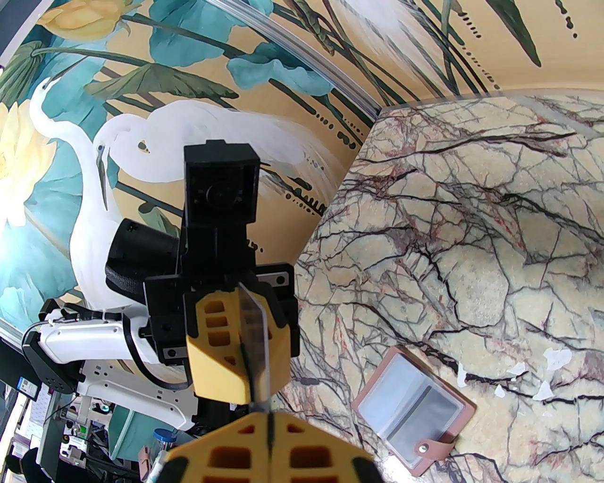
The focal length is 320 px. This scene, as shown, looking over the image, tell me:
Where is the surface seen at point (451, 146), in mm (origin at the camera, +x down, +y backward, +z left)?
(-168, -461, -309)

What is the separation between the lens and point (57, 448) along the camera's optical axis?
58.4cm

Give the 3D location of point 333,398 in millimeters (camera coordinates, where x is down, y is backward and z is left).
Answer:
(234, -433, -93)

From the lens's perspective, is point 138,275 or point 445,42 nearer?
point 138,275

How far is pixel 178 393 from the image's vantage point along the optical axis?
451mm

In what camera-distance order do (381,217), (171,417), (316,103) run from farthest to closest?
(316,103) > (381,217) > (171,417)

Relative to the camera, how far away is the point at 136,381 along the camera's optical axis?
1.369 ft

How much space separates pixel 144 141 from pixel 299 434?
0.70 m

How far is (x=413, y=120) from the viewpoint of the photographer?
588 millimetres

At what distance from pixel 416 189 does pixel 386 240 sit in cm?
10.4

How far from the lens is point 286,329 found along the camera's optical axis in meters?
0.15

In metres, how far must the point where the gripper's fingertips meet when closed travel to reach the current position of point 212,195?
0.12

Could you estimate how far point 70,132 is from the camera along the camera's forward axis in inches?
22.83

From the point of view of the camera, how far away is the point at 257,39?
0.67 metres

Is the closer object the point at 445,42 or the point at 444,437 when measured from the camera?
the point at 444,437

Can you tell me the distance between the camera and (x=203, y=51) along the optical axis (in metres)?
0.64

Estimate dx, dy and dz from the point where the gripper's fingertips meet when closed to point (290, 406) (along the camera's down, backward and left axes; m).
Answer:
(0.234, -0.409, -0.030)

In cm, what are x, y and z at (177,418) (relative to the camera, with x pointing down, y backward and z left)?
(26.8, -41.6, 14.5)

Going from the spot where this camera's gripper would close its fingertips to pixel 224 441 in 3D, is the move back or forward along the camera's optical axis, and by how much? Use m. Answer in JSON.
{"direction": "back", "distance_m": 0.023}

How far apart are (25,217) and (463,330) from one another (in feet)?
2.89

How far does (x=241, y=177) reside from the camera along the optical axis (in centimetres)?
17.2

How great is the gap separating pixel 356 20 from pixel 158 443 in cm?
117.4

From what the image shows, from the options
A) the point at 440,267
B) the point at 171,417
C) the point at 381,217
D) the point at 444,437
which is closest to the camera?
the point at 444,437

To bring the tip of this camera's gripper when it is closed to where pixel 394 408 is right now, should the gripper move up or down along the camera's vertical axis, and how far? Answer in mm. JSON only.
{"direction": "down", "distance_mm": 152}

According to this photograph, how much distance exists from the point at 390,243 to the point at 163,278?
0.41m

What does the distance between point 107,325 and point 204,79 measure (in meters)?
0.59

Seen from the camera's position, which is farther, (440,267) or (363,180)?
(363,180)
